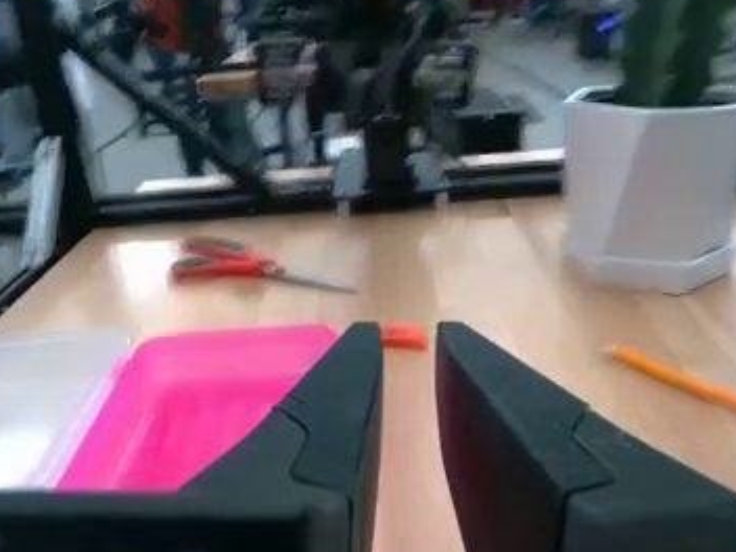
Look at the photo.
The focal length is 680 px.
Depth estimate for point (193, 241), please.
Approx. 69.2 centimeters

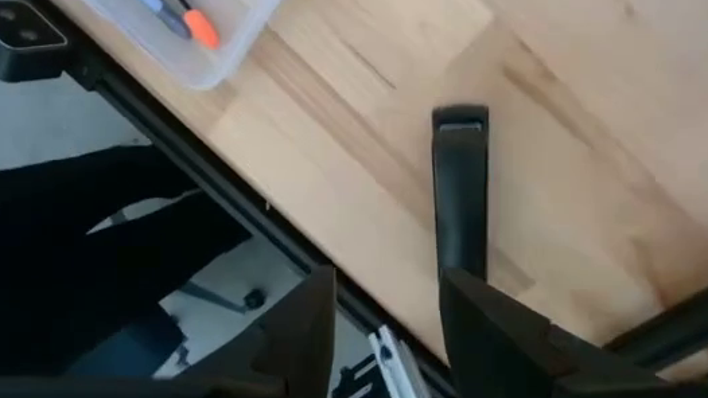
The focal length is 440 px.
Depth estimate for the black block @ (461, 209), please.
Approx. 23.2 centimeters

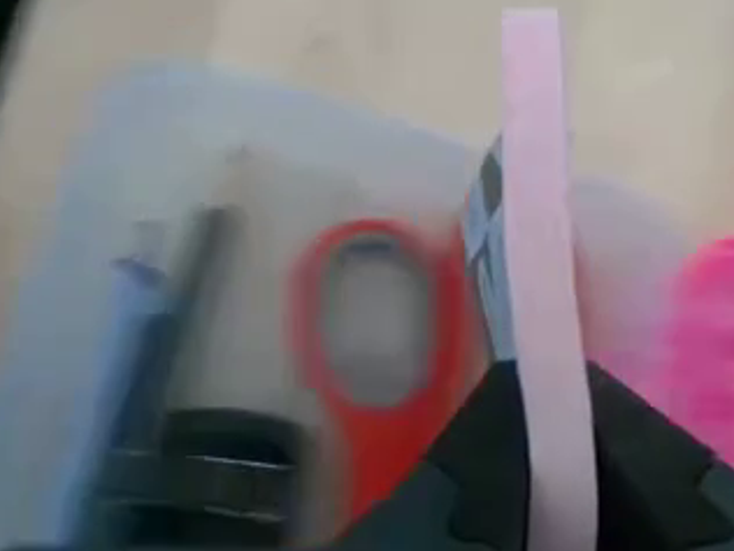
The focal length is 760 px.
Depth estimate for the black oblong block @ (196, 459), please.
Approx. 18.2 centimeters

